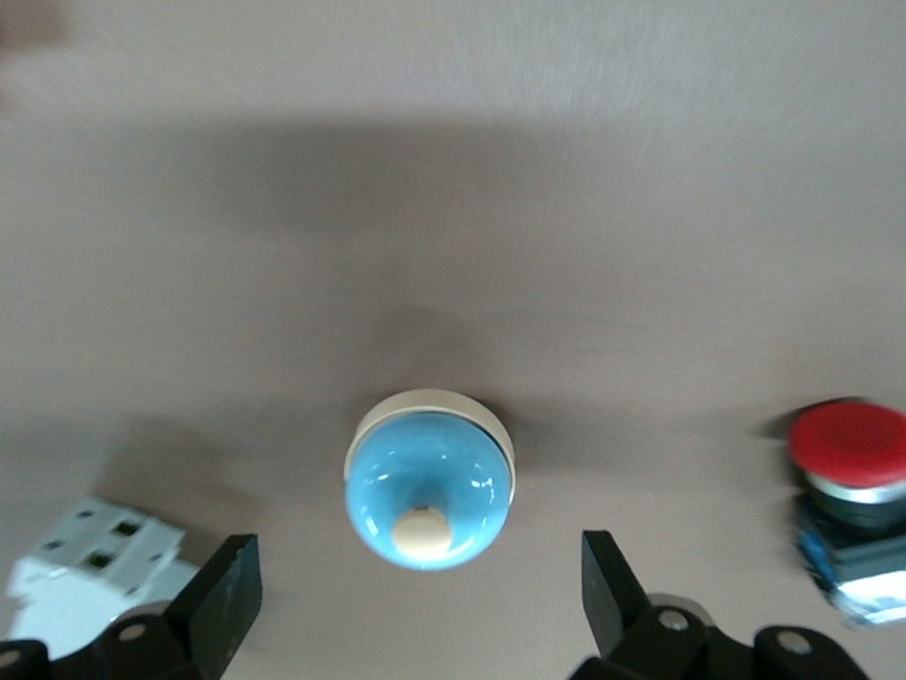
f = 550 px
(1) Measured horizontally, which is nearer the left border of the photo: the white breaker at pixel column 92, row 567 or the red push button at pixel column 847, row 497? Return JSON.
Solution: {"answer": "the white breaker"}
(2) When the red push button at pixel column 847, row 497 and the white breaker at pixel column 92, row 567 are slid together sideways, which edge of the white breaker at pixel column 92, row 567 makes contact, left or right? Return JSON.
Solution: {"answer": "right"}
